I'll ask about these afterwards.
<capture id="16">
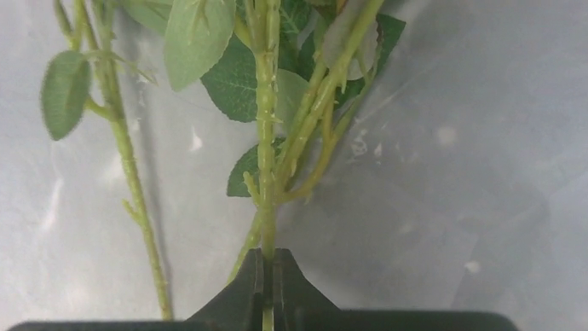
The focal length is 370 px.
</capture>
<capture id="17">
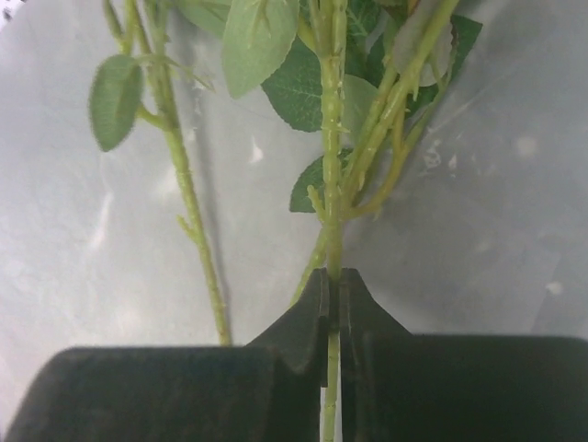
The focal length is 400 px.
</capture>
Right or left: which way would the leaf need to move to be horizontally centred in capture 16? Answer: right
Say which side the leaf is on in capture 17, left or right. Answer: left
